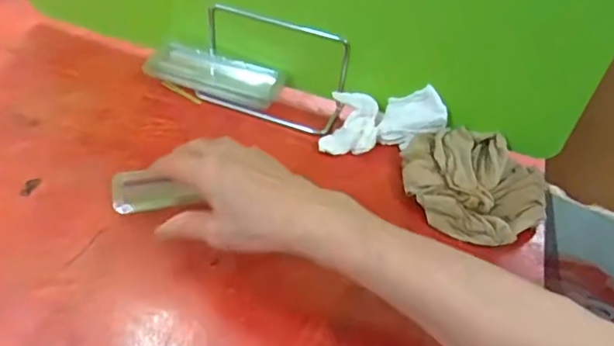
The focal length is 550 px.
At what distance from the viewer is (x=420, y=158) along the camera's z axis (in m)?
0.502

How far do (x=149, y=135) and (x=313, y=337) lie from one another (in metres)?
0.262

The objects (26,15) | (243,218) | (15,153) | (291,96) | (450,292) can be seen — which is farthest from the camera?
(26,15)

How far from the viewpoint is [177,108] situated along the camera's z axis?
56.5cm

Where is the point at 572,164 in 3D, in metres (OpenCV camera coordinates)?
(0.525, -0.018, 1.084)

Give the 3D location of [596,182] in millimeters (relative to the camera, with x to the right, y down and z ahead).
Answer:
(571, 19, 1081)

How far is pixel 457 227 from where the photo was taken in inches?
18.43

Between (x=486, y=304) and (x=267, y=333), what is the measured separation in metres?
0.159

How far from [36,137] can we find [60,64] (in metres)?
0.111

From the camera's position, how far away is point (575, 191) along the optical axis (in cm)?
112.3

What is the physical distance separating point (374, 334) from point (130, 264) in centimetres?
19.4

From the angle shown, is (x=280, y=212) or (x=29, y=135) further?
(x=29, y=135)

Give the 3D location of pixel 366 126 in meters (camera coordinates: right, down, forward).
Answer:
(0.058, -0.045, 0.538)

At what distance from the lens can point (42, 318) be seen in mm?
389

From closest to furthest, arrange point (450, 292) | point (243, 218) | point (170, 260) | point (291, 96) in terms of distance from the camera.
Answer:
point (450, 292) → point (243, 218) → point (170, 260) → point (291, 96)

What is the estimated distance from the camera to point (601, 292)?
0.665 metres

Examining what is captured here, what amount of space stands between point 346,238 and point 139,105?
0.322 m

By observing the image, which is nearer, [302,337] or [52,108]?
[302,337]

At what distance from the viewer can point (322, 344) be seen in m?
0.391

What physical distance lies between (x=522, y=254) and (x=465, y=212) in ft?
0.203

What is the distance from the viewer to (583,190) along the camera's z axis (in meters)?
1.108

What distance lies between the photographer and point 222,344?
389 mm
